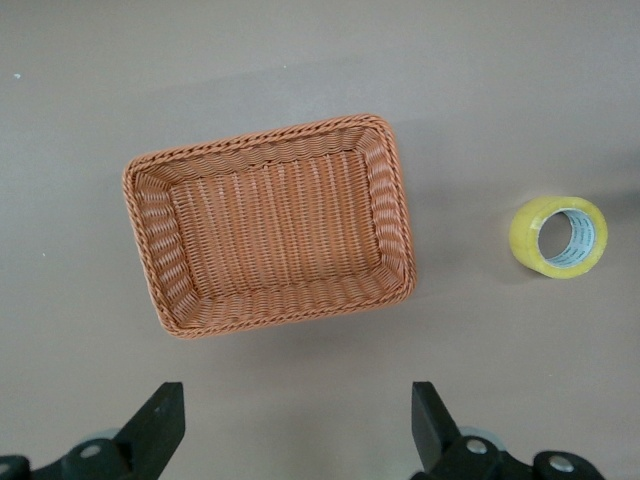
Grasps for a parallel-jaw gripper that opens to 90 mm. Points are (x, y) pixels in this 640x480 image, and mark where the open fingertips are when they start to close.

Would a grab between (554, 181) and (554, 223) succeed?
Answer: Yes

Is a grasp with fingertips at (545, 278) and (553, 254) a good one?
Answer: Yes

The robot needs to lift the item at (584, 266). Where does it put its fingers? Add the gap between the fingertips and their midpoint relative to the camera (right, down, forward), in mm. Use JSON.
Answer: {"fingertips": [[560, 220], [570, 189]], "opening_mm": 42, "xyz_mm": [329, -53, 521]}

